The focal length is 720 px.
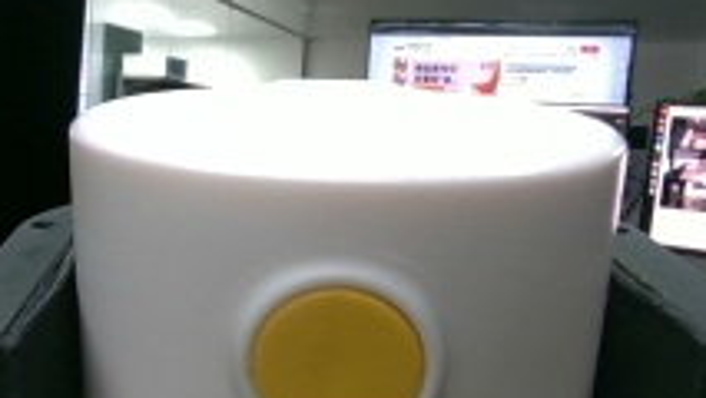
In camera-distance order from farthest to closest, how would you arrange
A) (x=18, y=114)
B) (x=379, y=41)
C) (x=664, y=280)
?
(x=379, y=41), (x=18, y=114), (x=664, y=280)

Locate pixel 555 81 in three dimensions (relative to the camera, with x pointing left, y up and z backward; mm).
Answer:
(-1322, 785, -5047)

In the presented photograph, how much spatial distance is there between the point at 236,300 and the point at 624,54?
5297 mm

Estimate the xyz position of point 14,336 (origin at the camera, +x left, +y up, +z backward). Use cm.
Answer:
(3.4, -1.4, -6.8)

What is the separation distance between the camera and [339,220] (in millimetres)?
63

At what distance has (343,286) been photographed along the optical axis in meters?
0.064

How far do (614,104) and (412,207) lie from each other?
5.238m

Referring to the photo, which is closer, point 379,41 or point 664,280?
point 664,280

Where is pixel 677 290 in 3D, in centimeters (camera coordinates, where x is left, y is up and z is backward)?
(-3.6, -1.0, -8.6)

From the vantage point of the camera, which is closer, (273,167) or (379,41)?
(273,167)

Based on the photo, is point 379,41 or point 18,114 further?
point 379,41

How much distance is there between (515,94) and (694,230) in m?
3.514

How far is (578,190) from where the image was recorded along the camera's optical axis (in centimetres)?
7.2

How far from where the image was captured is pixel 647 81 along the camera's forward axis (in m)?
6.147

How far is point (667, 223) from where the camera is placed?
169.5 centimetres

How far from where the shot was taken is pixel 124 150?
68 millimetres

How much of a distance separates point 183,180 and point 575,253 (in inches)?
1.51

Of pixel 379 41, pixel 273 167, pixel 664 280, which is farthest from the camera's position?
pixel 379 41

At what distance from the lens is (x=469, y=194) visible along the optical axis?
0.213ft

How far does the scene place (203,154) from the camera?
65 mm

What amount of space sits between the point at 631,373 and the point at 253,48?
5952mm

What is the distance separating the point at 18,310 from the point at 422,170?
0.145ft

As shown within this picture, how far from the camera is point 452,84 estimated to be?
514.4 cm
